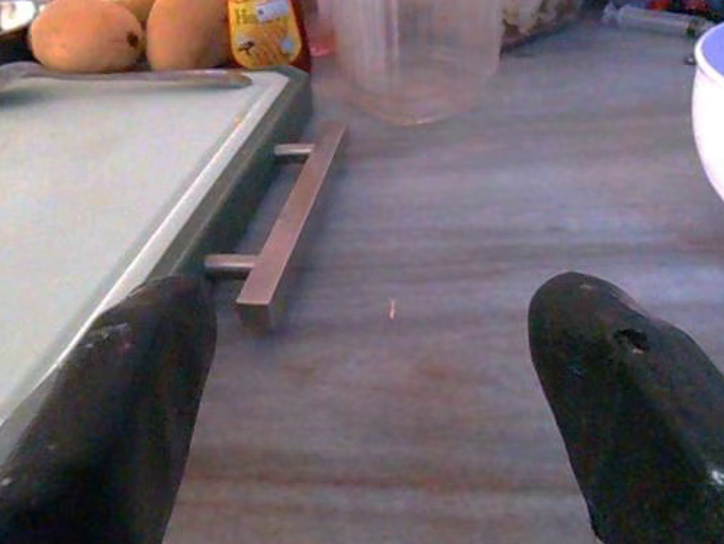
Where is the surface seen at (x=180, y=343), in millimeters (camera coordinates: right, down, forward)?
(-25, 10, 82)

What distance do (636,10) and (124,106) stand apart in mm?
344

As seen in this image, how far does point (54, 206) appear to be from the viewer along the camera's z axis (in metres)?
0.222

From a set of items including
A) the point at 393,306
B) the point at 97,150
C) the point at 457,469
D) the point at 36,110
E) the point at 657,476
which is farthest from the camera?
the point at 36,110

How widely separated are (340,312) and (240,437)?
5.4 cm

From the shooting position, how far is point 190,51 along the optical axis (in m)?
0.365

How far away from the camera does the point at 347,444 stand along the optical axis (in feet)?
0.494

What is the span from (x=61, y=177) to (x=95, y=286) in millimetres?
87

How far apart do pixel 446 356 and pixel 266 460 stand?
0.194 feet

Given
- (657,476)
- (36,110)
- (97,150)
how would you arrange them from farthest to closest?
(36,110)
(97,150)
(657,476)

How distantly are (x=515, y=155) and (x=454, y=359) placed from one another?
0.132m

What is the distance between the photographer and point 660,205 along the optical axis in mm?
227

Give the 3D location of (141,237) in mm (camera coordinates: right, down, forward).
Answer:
(-77, -12, 202)

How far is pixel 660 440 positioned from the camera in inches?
2.53

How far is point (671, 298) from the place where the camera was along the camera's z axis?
0.614 ft

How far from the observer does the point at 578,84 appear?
0.334m

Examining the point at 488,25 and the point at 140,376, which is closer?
the point at 140,376

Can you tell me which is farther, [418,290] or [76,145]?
[76,145]

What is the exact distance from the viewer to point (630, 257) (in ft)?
0.669

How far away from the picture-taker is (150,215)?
0.214m

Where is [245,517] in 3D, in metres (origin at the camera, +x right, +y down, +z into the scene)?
(-0.027, 0.057, 0.137)

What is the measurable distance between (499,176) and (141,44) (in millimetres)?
252
